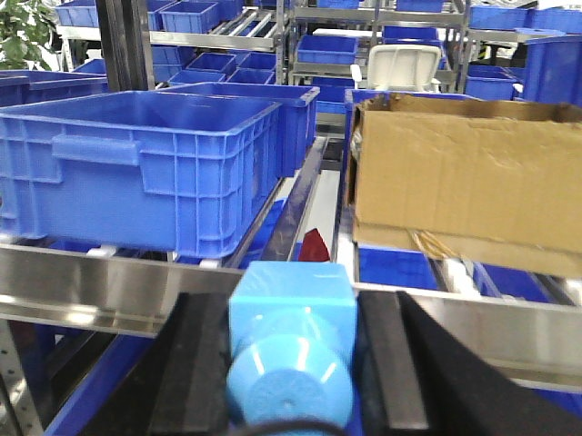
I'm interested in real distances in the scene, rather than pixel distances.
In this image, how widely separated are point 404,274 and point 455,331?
0.994m

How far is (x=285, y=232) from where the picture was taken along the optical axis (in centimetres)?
62.5

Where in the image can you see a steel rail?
(92, 291)

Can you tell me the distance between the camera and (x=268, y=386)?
8.9 cm

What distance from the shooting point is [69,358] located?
1.103m

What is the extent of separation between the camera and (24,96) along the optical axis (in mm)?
936

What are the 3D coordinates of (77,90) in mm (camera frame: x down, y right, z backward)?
(-278, -517, -1113)

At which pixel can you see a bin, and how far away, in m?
(137, 173), 0.536 m

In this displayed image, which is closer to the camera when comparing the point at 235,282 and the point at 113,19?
the point at 235,282

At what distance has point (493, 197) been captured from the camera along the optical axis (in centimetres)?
56.0

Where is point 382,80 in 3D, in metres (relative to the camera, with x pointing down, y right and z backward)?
(-0.714, 0.533, -2.612)

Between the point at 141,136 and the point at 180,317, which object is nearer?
the point at 180,317

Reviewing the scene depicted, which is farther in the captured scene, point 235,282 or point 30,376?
point 30,376

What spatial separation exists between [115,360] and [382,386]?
95.9 centimetres

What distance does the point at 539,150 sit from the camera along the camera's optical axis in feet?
1.725

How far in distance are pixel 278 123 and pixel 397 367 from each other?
83.6 centimetres

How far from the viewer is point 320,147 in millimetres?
1162

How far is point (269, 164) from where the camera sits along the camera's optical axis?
809 mm

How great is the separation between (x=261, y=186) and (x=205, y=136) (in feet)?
0.810
